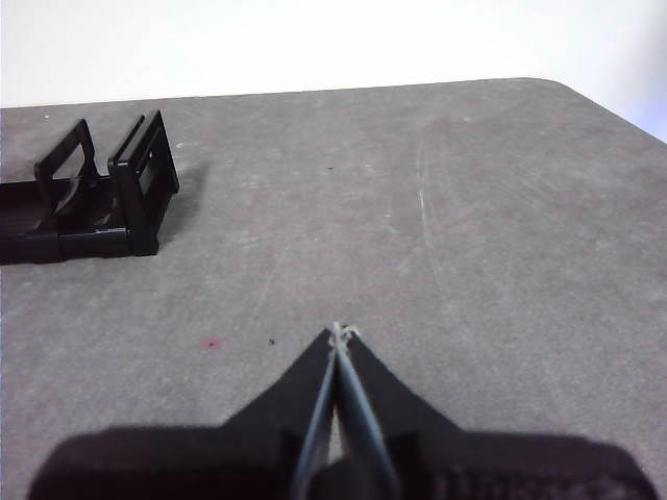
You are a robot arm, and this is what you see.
1. Compare the depth of the spot at 74,469 and the spot at 25,404. Which is farther?
[A] the spot at 74,469
[B] the spot at 25,404
B
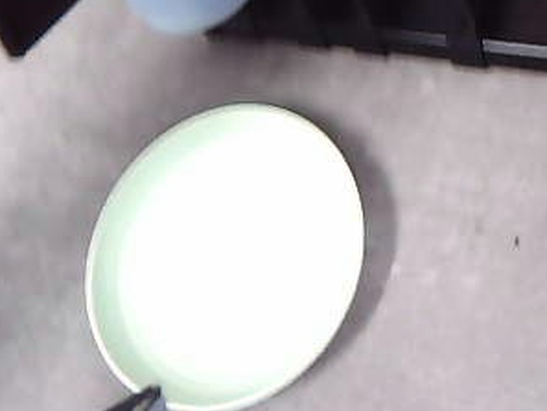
2. Compare the depth of the spot at 129,325 and the spot at 391,393. Which is farther?
[A] the spot at 391,393
[B] the spot at 129,325
B
